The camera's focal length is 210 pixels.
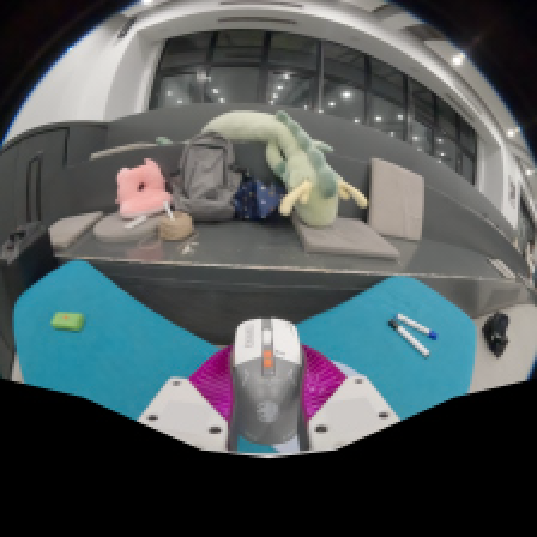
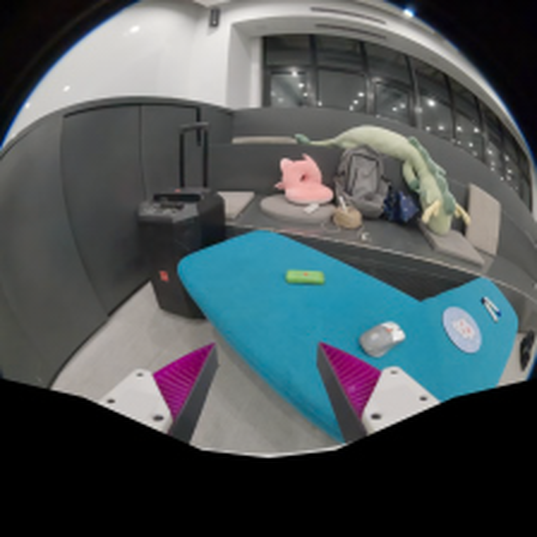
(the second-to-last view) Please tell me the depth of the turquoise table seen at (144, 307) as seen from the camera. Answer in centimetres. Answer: 42.0 centimetres
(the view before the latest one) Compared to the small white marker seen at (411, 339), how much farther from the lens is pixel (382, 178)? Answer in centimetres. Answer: 63.9 centimetres
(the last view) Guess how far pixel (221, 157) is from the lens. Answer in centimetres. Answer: 137.8 centimetres
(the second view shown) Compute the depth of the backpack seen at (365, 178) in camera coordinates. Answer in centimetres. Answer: 105.3 centimetres
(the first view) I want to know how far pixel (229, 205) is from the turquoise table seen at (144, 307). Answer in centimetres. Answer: 63.1 centimetres
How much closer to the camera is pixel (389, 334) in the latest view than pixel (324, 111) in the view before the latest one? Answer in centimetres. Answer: 155.2 centimetres
